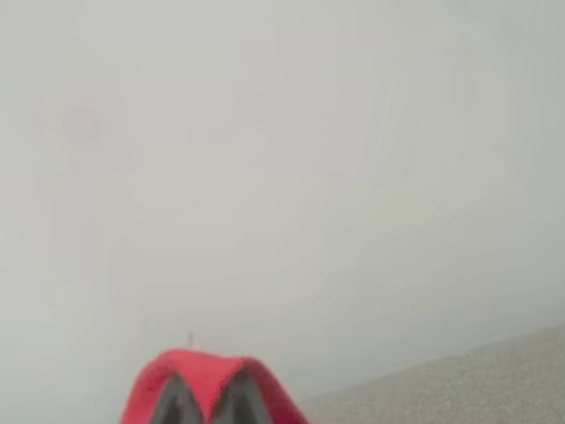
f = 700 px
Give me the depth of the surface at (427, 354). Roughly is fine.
64 cm

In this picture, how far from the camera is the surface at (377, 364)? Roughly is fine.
64 cm

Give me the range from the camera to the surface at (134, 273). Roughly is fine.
62 cm

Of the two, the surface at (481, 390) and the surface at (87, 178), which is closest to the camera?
the surface at (481, 390)

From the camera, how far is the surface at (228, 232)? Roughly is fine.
60 cm

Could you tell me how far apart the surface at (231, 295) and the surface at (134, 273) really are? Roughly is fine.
9 cm

